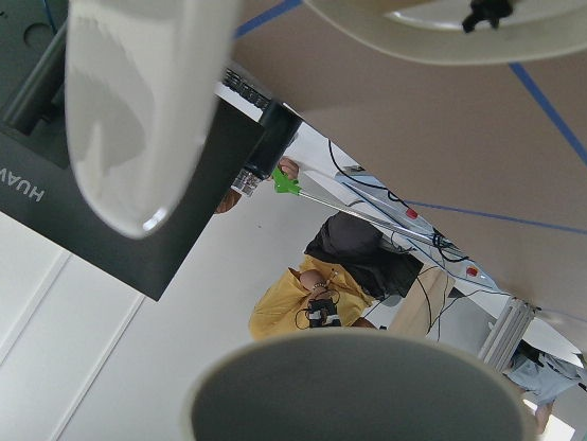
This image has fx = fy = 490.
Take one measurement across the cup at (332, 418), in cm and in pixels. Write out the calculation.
Actual span ≈ 8.4 cm
Opposite edges: (181, 418), (531, 418)
Span in pixels = 531 - 181 = 350 px
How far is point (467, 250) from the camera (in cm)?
91.7
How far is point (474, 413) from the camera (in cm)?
13.6
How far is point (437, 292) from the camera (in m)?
1.77
